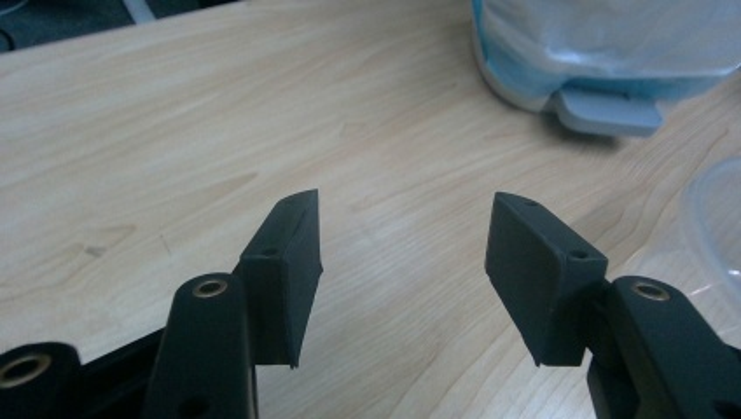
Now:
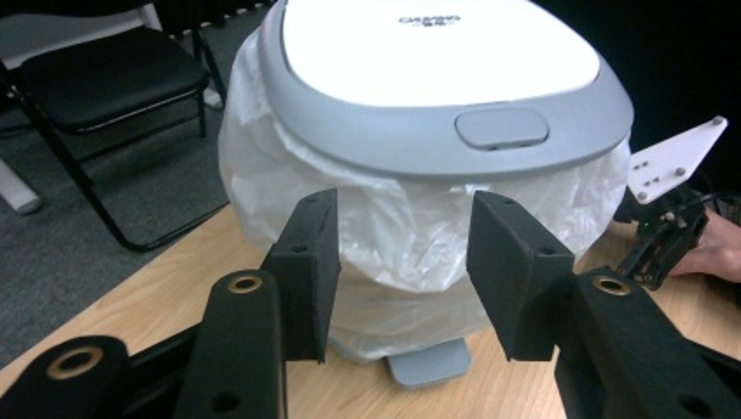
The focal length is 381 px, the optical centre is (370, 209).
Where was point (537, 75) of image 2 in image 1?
out of view
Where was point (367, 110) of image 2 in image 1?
out of view
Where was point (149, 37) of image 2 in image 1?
out of view
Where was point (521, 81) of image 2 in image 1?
out of view
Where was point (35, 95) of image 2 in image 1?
out of view
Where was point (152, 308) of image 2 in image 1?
[299, 17]
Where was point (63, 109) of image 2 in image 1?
out of view
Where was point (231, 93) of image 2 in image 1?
out of view
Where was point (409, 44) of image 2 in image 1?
out of view
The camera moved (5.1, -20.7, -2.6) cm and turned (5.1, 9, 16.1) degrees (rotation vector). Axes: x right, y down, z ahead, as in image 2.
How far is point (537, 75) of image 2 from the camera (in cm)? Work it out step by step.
Same point in image 1: out of view, so can't triangulate
Estimated depth ~ 18.5 cm
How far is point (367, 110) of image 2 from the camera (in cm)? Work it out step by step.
Same point in image 1: out of view, so can't triangulate
Estimated depth ~ 16.1 cm
